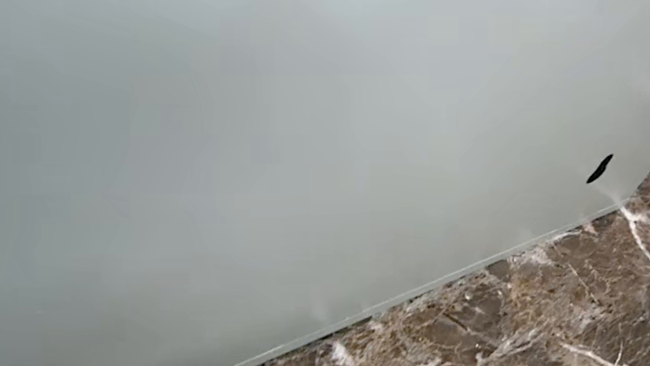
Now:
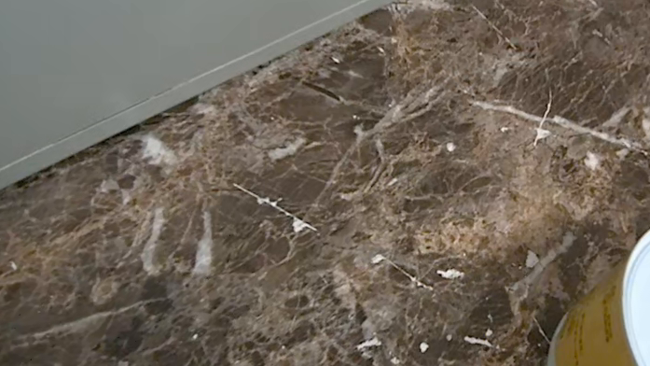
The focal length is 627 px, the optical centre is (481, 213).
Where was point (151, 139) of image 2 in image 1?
[338, 345]
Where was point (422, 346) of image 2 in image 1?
out of view
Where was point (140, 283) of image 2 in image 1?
out of view
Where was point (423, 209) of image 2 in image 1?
out of view
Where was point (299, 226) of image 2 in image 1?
out of view
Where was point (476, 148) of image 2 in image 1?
out of view
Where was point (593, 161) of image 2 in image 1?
out of view
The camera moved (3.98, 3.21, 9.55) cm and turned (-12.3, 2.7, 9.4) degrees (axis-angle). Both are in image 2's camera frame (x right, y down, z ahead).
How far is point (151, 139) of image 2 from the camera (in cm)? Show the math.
Match in image 1: (338, 345)
Lens distortion: small, but non-square pixels can throw off triangulation
Estimated depth ≈ 23.5 cm
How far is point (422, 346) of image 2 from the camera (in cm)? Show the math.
Match in image 1: out of view, so can't triangulate
Estimated depth ≈ 22.9 cm
